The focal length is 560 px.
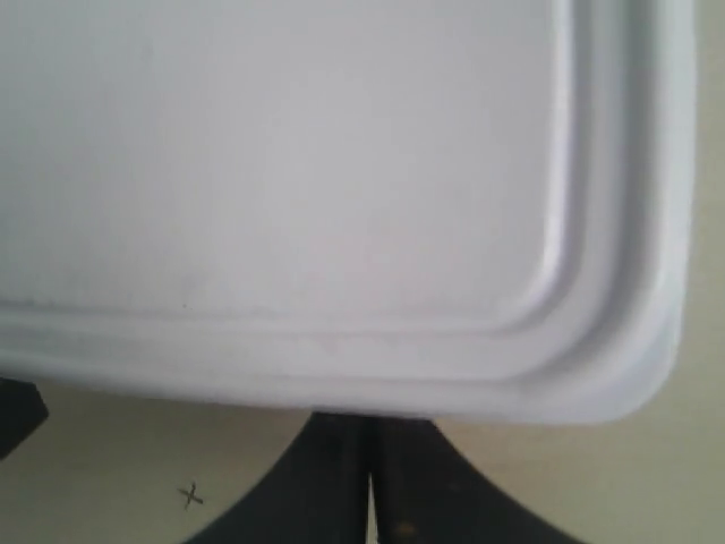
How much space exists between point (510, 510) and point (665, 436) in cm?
8.9

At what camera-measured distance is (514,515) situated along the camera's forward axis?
0.214ft

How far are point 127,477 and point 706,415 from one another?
190mm

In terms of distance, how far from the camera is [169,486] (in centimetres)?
20.1

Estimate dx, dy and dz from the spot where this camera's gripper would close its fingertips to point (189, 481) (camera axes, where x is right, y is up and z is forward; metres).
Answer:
(-0.062, -0.047, 0.077)

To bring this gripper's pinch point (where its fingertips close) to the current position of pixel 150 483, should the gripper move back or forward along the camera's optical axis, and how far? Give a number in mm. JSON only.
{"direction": "forward", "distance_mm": 85}

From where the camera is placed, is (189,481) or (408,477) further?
(189,481)

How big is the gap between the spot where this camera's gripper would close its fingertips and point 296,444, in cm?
3.7

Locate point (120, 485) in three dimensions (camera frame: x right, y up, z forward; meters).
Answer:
(-0.090, -0.088, 0.211)

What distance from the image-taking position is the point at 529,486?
14.8 cm

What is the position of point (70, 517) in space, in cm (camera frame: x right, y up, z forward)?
(-11.3, -10.4, 22.0)

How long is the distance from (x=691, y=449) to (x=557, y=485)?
33mm

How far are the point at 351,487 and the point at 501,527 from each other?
2.0cm

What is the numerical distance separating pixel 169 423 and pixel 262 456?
0.04 meters

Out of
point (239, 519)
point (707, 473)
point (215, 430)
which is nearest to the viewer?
point (239, 519)

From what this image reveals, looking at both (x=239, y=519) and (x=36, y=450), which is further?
(x=36, y=450)

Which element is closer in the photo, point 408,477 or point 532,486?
point 408,477

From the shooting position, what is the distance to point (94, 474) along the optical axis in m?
0.22

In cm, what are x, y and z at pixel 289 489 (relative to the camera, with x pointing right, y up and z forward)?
(-0.9, -3.1, 7.3)

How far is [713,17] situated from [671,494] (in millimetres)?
114

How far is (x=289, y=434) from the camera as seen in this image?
0.593 ft

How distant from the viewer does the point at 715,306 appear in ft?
0.43

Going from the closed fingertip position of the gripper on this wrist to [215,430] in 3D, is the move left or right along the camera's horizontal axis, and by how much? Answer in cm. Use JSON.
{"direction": "left", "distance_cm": 5.2}

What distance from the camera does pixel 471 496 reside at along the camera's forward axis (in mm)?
70

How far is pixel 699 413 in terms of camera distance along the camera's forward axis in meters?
0.13

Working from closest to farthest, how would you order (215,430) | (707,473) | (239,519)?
(239,519) → (707,473) → (215,430)

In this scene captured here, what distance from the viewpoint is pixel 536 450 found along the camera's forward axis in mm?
148
